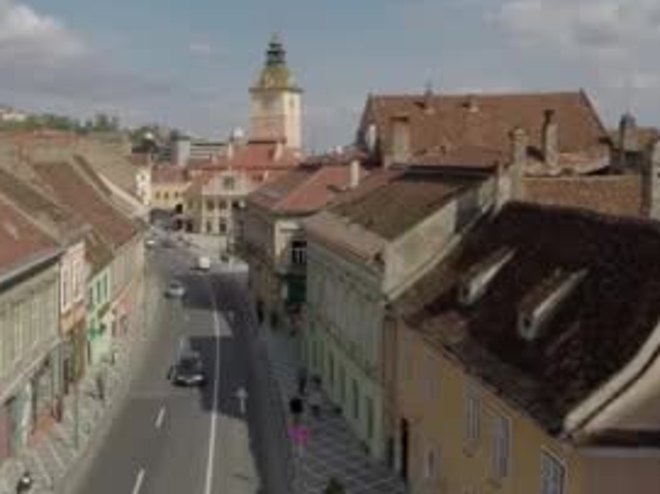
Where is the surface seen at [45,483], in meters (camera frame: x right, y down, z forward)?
(-9.54, 7.92, 25.43)

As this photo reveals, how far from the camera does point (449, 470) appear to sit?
22594 mm

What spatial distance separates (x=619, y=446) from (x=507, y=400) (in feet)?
10.1

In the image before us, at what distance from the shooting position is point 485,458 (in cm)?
1985

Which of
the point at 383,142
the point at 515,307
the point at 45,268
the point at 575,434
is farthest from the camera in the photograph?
the point at 383,142

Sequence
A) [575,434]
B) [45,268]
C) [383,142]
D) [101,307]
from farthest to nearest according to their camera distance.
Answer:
[383,142] → [101,307] → [45,268] → [575,434]

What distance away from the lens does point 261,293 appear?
181 ft

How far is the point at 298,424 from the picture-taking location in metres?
32.5

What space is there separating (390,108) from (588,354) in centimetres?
4455

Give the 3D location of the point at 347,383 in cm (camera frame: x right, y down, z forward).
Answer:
(58, 567, 3350)

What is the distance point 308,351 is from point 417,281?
15.8 meters

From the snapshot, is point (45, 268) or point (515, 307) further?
point (45, 268)

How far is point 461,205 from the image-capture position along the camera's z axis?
2798cm

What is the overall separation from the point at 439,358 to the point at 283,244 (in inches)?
1057

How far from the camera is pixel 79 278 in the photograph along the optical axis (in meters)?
36.0

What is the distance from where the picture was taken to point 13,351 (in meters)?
26.5

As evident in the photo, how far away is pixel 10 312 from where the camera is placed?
2608 centimetres

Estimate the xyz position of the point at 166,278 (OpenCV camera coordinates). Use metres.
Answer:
(-15.64, 3.03, 73.43)

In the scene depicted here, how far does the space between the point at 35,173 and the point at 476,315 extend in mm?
30232

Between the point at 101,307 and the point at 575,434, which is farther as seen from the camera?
the point at 101,307

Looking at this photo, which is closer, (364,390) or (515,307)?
(515,307)

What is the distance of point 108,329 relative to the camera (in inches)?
1741

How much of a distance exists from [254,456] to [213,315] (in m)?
27.6
